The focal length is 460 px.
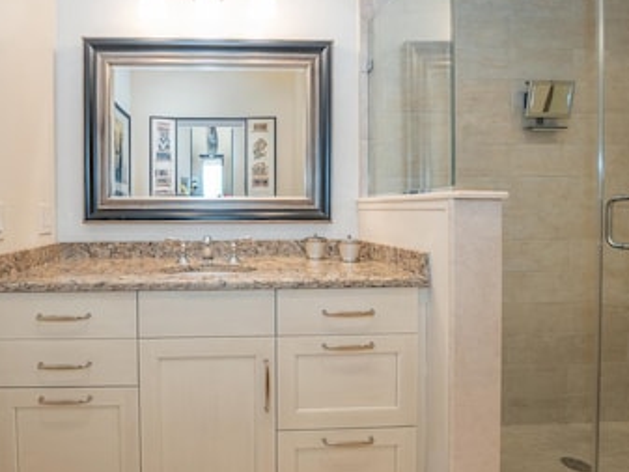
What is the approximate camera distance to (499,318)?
1.56m

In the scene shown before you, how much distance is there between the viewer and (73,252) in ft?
6.41

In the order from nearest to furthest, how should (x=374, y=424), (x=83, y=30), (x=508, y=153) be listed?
(x=374, y=424), (x=83, y=30), (x=508, y=153)

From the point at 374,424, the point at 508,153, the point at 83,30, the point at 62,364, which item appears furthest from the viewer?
the point at 508,153

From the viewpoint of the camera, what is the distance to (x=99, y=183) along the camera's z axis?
6.46ft

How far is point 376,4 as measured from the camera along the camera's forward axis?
2244mm

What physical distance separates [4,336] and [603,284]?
2.52 m

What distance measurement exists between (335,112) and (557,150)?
1.06 meters

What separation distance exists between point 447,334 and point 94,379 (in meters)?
1.13

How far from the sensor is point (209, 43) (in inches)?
80.2

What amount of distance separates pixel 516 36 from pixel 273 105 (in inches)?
47.2

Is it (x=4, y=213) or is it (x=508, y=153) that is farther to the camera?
(x=508, y=153)

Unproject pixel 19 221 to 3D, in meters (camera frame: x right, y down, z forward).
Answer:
(-1.12, -0.06, 1.55)

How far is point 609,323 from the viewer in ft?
8.11

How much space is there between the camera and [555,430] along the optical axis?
2423 millimetres

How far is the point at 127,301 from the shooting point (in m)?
1.43

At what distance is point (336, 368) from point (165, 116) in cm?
132

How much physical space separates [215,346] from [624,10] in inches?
93.5

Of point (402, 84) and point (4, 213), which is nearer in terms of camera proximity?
point (4, 213)

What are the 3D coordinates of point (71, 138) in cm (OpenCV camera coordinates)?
(-113, -45, 195)

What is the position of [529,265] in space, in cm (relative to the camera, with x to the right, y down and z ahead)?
(96, 13, 243)

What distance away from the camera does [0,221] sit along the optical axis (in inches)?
54.7

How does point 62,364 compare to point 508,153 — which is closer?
point 62,364
